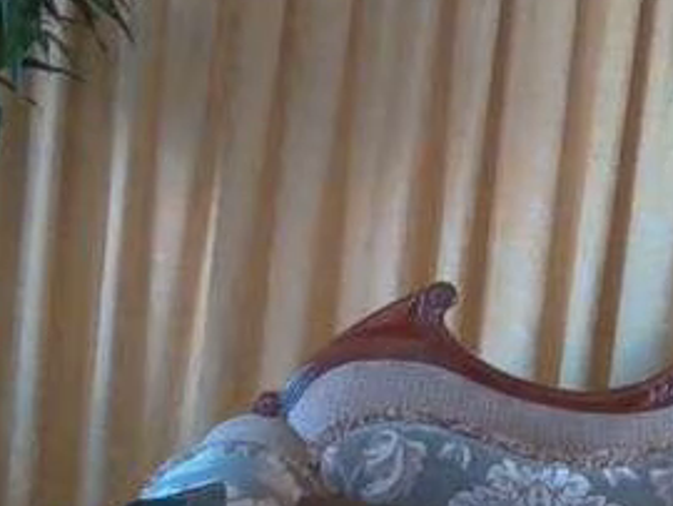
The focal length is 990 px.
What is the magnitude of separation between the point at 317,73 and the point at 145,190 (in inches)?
20.89

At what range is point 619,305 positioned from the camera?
8.038ft

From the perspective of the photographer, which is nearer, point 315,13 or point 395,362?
point 395,362

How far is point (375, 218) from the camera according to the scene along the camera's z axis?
8.191 ft

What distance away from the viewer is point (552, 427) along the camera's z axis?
6.041 feet

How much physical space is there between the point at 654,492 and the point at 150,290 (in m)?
1.404

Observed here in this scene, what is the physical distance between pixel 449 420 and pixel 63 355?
122.1cm

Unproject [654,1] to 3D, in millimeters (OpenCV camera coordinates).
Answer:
(791, -625, 2397)

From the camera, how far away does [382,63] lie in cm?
247.6

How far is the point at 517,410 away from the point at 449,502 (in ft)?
1.004

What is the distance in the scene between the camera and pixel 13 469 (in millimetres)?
2611

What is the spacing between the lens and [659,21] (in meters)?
2.396

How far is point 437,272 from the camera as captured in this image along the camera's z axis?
2460 mm

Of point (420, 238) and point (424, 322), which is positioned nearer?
point (424, 322)

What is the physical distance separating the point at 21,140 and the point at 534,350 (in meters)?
1.405

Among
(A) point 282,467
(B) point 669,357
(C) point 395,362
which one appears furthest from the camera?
(B) point 669,357

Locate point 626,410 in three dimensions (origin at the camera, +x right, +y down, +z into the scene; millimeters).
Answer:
(578, 312, 1907)

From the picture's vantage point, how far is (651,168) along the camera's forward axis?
2.410 meters

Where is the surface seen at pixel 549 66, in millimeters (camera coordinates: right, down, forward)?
(534, -466, 2426)

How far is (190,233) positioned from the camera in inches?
100.87

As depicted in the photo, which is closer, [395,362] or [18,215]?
[395,362]

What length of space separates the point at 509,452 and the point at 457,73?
3.561ft

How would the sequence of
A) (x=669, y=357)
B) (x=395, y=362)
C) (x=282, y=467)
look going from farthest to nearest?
(x=669, y=357) → (x=395, y=362) → (x=282, y=467)
